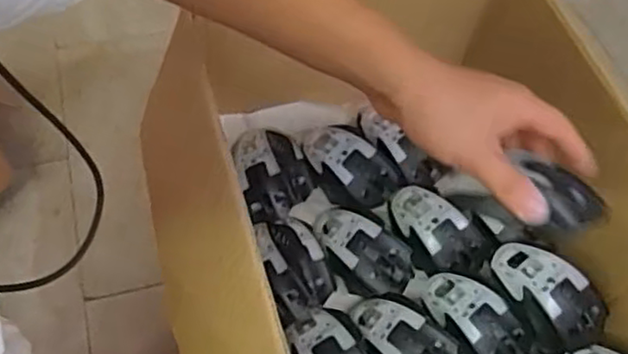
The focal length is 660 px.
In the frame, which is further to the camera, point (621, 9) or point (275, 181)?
point (621, 9)

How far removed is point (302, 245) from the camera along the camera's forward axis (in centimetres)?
69.3

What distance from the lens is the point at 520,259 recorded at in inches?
25.80

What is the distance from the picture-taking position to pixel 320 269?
0.70 metres

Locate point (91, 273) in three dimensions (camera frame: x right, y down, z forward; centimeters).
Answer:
(-38.2, 16.4, 111.0)

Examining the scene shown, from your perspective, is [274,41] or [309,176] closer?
[274,41]

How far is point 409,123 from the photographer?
45.2 cm

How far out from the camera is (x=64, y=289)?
3.606ft

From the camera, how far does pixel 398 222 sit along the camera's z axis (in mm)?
733

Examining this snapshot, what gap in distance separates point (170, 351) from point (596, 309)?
0.68m

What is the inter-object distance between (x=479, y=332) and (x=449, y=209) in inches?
5.25

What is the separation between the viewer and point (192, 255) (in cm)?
59.7

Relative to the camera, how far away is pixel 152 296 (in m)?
1.10

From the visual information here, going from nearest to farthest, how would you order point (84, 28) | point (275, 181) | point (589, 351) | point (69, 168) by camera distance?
point (589, 351)
point (275, 181)
point (69, 168)
point (84, 28)

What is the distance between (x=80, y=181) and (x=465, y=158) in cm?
94.5

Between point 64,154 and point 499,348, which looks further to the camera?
point 64,154

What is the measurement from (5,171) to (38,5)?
0.98 metres

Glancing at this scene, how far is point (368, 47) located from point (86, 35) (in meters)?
1.14

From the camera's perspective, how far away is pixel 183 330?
598 mm

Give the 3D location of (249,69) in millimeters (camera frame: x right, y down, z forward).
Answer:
(-77, -127, 778)

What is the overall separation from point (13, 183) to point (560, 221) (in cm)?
104.6

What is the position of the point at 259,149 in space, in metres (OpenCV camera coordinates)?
(-0.060, -0.030, 0.724)

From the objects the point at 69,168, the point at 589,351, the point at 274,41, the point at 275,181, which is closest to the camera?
the point at 274,41
